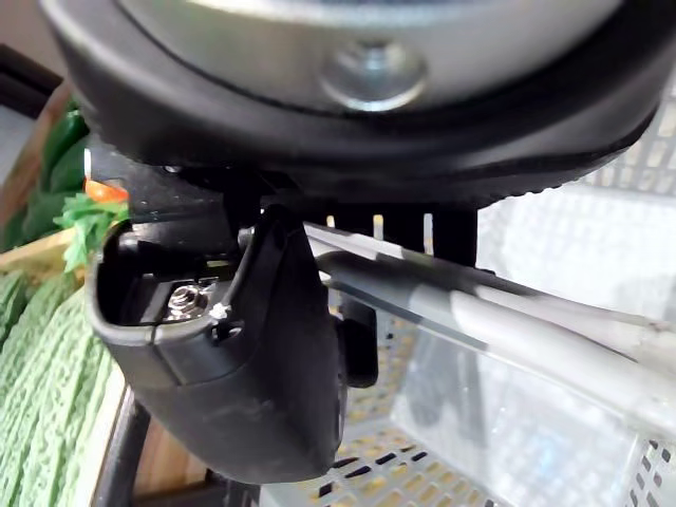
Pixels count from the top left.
Looking at this photo, is the point at (544, 222) or the pale grey bail handle at pixel (508, 327) farther from where the picture was taken?

the point at (544, 222)

Compare the depth of the point at (264, 452) and the point at (163, 444). Which is farther?

the point at (163, 444)

Need the camera-distance difference: the point at (417, 435) minus the point at (266, 239). Round it. Don't use digits.

nine inches

